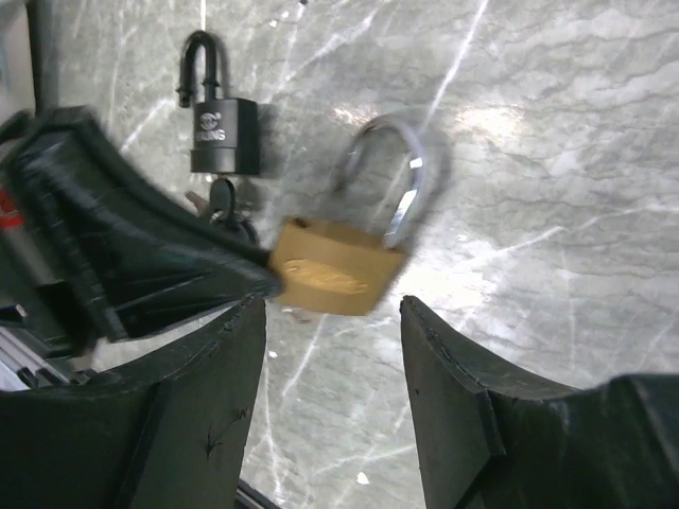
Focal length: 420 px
The distance between the camera and the surface at (505, 332) comes out to 21.3 cm.
Relative to the camera, the black padlock at (224, 136) sits at a depth of 26.6 cm.
Given the surface at (395, 400) and the grey marbled tabletop at (552, 159), the farther one from the lens is the surface at (395, 400).
The z-distance from the camera to the surface at (651, 222) is 17.1 cm.
The camera depth at the surface at (71, 379) is 54.0 cm.
